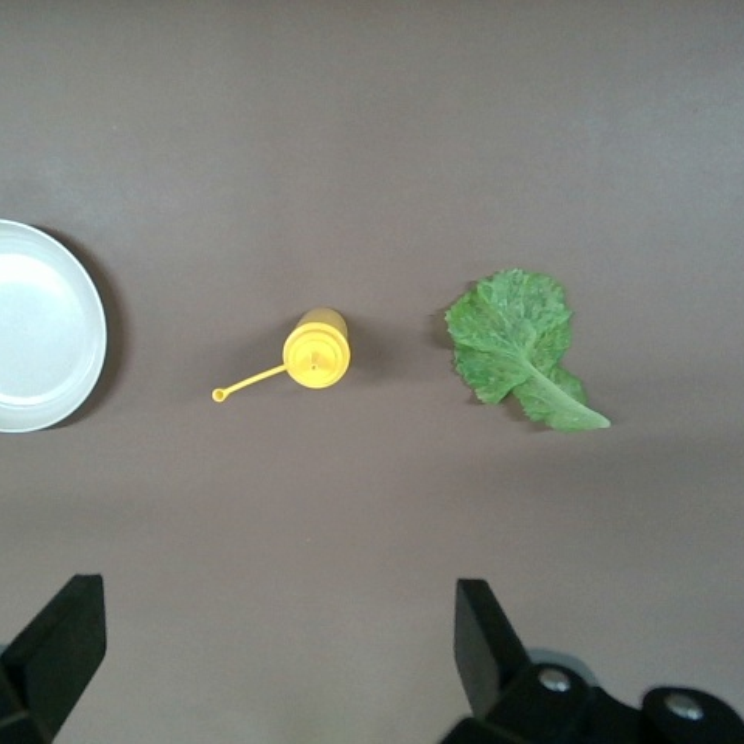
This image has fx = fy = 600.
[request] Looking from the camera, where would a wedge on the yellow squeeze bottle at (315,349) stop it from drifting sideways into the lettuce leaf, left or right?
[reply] right
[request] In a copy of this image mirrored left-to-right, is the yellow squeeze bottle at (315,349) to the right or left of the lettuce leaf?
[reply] right
